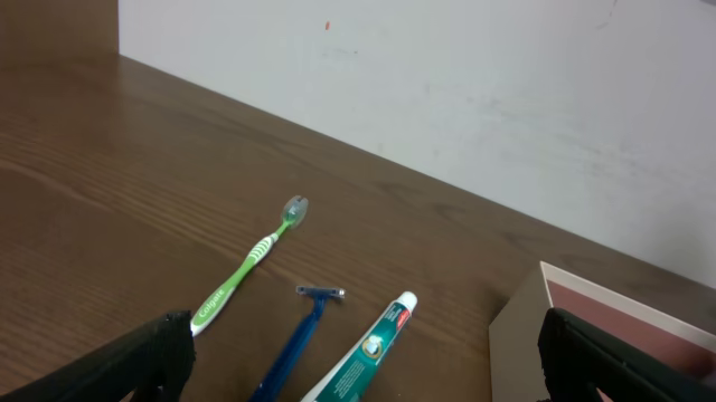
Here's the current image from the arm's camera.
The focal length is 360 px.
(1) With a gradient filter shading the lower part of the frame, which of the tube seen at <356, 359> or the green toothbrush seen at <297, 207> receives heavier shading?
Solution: the tube
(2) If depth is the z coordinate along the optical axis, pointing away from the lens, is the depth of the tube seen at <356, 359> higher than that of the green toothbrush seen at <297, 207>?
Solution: no
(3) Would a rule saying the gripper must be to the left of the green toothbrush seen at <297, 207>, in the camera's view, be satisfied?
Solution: no
